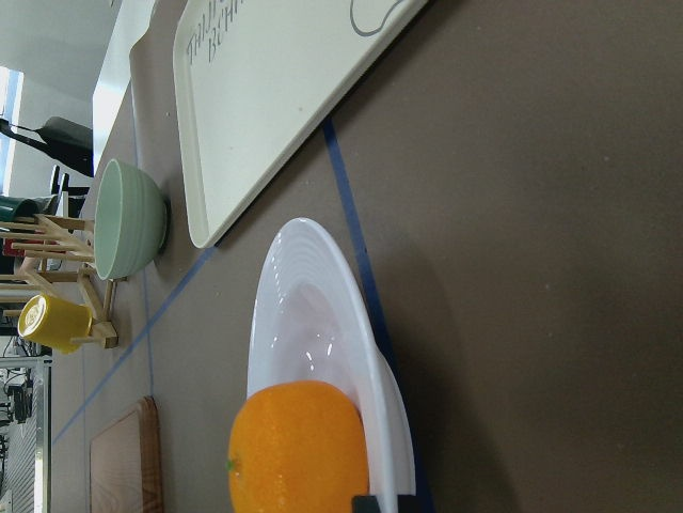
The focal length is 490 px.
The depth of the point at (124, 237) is 50.2 cm.
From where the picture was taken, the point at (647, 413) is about 15.4 cm away.
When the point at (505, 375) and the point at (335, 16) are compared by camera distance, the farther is the point at (335, 16).
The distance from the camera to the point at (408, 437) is 17.5 cm.
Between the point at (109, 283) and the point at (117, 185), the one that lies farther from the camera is the point at (109, 283).
